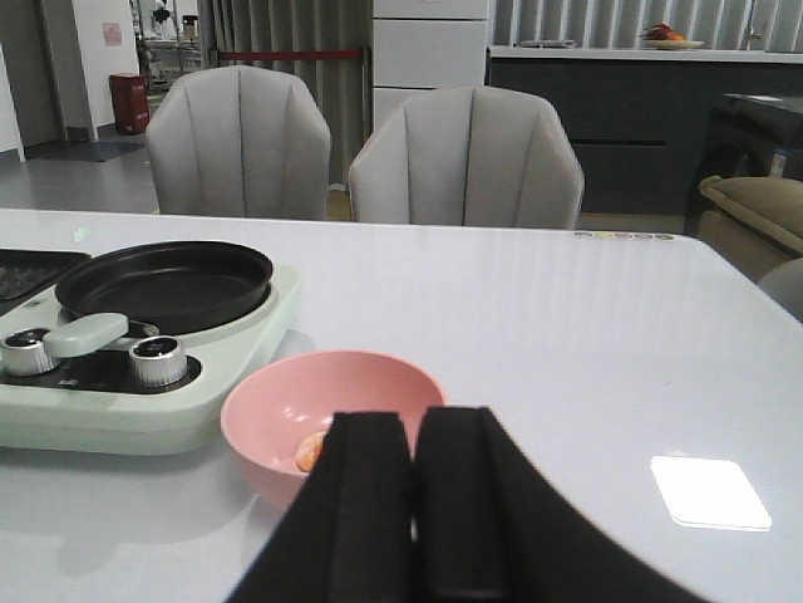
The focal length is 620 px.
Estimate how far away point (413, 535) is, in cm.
8.6
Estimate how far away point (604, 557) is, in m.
0.07
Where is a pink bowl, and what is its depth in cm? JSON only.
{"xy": [285, 402], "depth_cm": 40.7}
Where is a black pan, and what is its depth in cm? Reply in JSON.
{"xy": [177, 285], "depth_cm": 54.1}
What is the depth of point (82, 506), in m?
0.37
